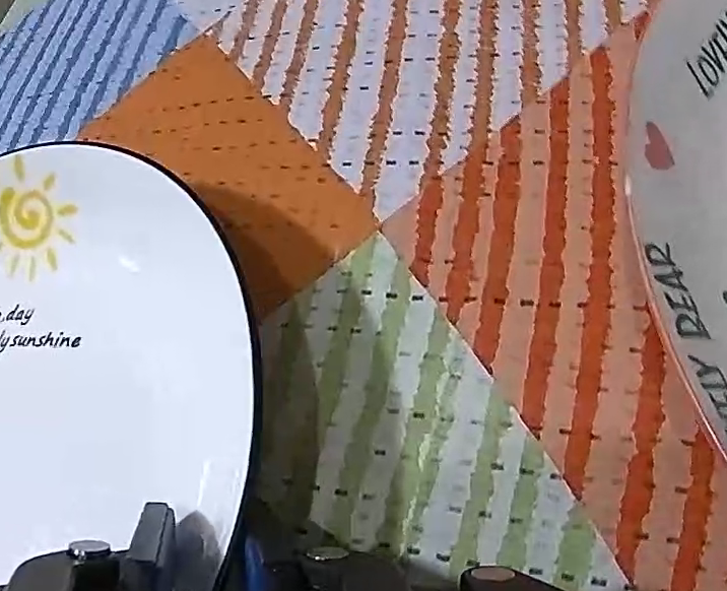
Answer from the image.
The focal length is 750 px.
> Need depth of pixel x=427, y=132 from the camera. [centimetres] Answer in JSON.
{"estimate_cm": 20.9}
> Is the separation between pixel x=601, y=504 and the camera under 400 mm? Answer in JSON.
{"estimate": true}
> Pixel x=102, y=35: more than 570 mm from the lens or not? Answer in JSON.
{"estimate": false}
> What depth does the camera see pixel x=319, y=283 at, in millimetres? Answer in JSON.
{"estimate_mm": 196}
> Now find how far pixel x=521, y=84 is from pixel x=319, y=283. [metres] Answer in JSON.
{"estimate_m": 0.081}
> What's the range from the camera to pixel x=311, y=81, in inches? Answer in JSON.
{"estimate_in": 9.3}
